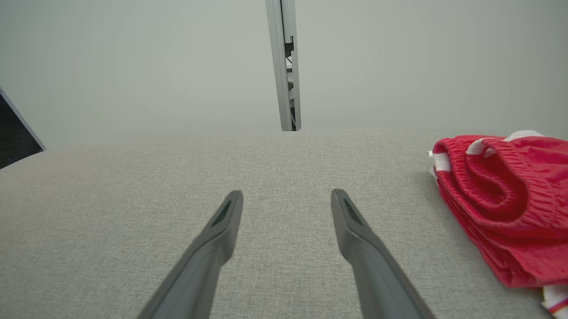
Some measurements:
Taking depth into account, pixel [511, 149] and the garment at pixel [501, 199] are 4.2 cm apart.
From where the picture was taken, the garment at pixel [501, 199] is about 17.0 cm away.
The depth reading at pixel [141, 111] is 70.9 cm.
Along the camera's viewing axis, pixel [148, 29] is 57.8 cm out.
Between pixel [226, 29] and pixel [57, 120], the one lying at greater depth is pixel [57, 120].
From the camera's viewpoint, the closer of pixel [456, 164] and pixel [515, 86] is pixel [456, 164].
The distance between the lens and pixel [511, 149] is 17.2 cm.
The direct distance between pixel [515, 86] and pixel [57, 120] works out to 144.1 cm.
